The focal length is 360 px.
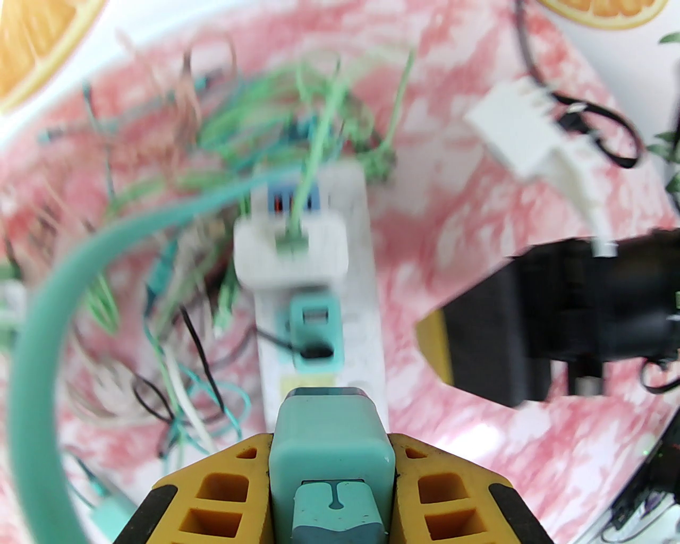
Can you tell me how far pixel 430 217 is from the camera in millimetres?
273

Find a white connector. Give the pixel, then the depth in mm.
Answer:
(525,143), 132 mm

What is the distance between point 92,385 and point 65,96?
11.90 inches

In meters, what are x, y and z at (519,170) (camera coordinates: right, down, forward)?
(0.084, -0.045, 0.136)

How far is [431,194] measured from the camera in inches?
10.90

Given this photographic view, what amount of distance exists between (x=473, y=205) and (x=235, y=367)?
0.23m

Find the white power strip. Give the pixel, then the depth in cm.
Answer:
(366, 298), 22.7 cm

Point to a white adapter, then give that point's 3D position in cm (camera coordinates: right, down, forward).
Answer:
(324,249), at (-0.2, -1.1, 17.1)

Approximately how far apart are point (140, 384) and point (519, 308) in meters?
0.25

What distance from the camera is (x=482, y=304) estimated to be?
0.438 feet

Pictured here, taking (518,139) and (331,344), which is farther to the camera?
(331,344)

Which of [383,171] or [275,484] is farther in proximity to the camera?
[383,171]

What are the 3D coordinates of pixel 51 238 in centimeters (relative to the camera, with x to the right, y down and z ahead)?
(-24.5, -3.1, 24.0)

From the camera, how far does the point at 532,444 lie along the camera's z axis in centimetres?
24.7

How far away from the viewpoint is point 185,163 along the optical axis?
263 mm

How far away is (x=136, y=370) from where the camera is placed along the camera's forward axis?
23.3 centimetres

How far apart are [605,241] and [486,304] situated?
0.06 metres

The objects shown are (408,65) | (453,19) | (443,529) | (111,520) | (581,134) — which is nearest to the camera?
(443,529)

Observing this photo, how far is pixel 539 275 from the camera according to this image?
0.395ft

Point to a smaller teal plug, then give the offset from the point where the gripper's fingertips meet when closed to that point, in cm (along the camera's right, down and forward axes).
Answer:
[314,332], offset (-0.2, -1.7, 8.2)

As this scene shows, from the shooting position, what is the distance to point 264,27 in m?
0.30
